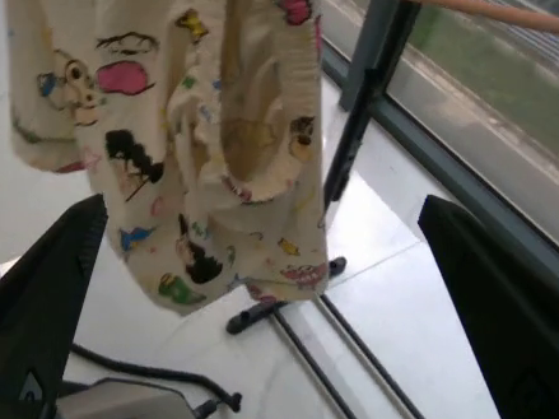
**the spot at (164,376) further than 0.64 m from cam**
Yes.

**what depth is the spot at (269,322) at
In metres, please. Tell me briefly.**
Its depth is about 1.33 m.

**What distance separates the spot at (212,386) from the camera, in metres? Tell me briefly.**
It's about 1.14 m away.

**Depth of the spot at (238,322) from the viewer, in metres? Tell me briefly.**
1.25 m.

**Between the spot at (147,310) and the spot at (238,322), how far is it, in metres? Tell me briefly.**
Roughly 0.29 m.

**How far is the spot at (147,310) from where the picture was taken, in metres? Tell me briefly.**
Roughly 1.24 m.

